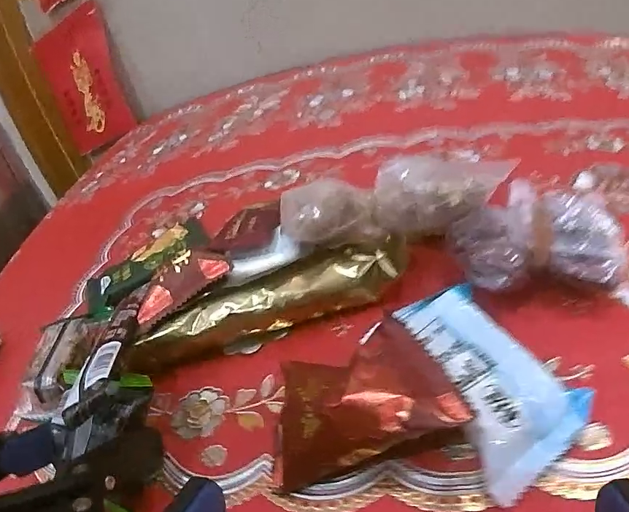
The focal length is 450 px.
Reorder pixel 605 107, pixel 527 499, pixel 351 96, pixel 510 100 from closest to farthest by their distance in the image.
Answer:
1. pixel 527 499
2. pixel 605 107
3. pixel 510 100
4. pixel 351 96

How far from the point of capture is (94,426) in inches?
6.39

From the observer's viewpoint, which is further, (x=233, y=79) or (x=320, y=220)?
(x=233, y=79)

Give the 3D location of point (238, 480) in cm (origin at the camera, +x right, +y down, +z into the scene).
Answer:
(-3.3, 8.6, 16.1)

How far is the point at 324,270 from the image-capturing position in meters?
0.208

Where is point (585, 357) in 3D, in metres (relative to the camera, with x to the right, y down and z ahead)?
(0.107, 0.037, 0.151)

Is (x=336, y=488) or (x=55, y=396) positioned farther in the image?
(x=55, y=396)

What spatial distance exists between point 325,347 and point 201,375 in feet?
0.214

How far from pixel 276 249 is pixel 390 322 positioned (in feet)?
0.316

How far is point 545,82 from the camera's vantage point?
37.7cm

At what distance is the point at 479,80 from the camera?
413 millimetres

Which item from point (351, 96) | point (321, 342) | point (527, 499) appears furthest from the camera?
point (351, 96)

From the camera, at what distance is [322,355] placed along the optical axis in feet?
0.645

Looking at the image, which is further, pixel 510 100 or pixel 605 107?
pixel 510 100

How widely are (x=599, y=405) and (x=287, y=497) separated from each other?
0.402 ft

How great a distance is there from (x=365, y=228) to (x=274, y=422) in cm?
9.9

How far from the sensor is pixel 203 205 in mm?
354

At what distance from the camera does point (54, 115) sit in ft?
2.397

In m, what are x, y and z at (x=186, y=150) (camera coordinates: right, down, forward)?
(-0.146, -0.121, 0.484)

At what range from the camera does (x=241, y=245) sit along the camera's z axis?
233 millimetres

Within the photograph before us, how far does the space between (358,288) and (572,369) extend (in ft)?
0.325

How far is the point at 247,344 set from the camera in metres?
0.217

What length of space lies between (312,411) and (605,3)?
0.652 m
